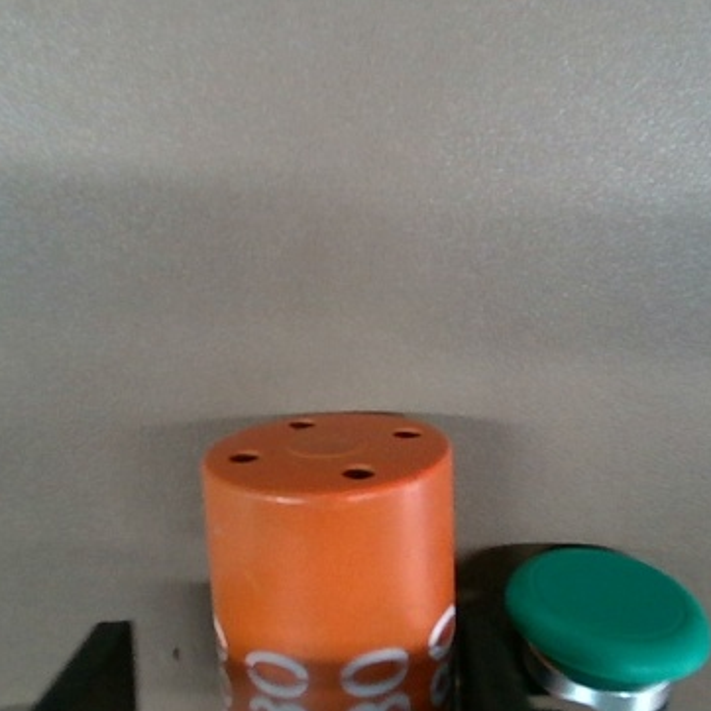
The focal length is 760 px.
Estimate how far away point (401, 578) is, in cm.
12.2
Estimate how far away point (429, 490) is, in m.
0.124
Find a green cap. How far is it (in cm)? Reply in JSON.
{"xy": [605, 621], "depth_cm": 14.3}
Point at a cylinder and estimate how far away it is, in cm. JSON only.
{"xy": [330, 533], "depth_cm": 11.7}
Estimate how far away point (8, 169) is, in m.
0.149
